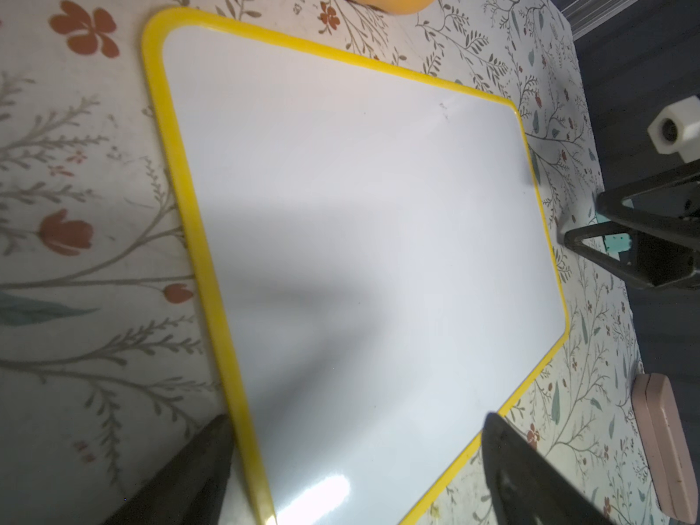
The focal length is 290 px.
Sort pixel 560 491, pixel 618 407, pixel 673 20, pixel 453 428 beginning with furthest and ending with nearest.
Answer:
pixel 673 20
pixel 618 407
pixel 453 428
pixel 560 491

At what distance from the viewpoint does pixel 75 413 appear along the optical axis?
7.8 centimetres

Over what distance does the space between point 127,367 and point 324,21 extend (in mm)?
165

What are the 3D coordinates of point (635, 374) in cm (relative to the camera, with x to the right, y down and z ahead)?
(40.2, 14.8, 40.6)

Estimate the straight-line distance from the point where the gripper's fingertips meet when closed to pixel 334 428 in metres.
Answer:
0.03

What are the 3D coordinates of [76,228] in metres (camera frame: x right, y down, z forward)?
(-0.076, -0.009, 0.083)

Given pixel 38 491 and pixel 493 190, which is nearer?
pixel 38 491

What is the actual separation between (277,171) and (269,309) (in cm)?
5.3

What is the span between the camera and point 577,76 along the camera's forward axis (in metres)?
0.44

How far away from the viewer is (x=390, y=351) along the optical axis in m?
0.14

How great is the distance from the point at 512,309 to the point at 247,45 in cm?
22.3

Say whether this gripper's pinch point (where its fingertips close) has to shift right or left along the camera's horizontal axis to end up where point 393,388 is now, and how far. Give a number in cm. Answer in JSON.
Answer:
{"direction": "right", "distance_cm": 2.0}

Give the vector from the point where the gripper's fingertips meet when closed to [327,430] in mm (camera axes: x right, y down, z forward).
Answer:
(-10, 14, 25)

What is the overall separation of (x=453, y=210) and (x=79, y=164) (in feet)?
0.59

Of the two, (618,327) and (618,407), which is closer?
(618,407)

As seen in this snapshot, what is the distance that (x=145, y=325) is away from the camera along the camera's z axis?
8.9 centimetres

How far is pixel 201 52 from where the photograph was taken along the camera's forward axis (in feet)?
0.36

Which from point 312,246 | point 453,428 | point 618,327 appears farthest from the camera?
point 618,327

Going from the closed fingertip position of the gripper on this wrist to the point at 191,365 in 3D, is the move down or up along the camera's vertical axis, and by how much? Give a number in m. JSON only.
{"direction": "up", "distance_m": 0.020}

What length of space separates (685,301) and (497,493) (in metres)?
0.57

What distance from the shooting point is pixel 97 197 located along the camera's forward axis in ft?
0.29

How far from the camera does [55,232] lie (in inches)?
3.18

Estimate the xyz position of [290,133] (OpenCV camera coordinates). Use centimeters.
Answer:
(-2.6, -5.2, 12.8)

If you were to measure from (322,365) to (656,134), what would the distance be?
337 mm

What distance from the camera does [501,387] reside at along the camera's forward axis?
19.8 cm

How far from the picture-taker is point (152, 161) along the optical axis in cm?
9.7

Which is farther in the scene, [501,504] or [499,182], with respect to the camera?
[499,182]
